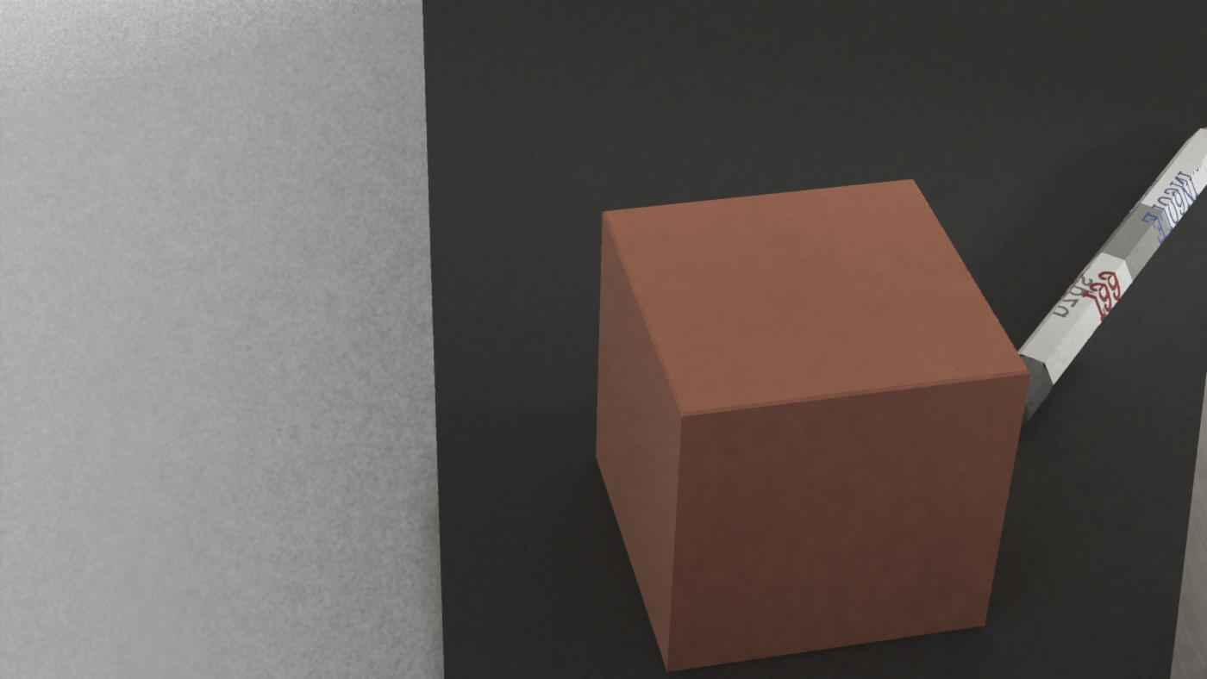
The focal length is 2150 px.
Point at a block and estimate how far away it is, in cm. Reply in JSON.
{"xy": [802, 420], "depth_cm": 31.4}
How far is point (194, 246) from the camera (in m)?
0.202
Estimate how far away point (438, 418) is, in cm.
39.0
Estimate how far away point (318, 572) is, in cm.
24.4
